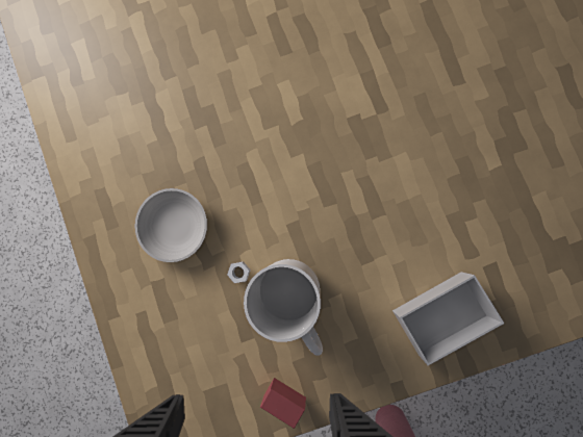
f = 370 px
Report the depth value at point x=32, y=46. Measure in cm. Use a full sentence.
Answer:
The camera is separated from point x=32, y=46 by 55.1 centimeters.
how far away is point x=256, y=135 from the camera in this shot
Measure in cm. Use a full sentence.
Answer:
The camera is separated from point x=256, y=135 by 51.8 centimeters.
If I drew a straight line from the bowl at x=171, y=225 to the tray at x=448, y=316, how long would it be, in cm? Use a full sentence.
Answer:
The actual distance between the bowl at x=171, y=225 and the tray at x=448, y=316 is close to 39.2 centimeters.
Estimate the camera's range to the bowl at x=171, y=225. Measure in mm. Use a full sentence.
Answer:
From the viewpoint of this photo, the bowl at x=171, y=225 is 516 millimeters away.
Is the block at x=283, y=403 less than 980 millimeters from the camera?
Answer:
Yes.
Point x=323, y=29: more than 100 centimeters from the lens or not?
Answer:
No.
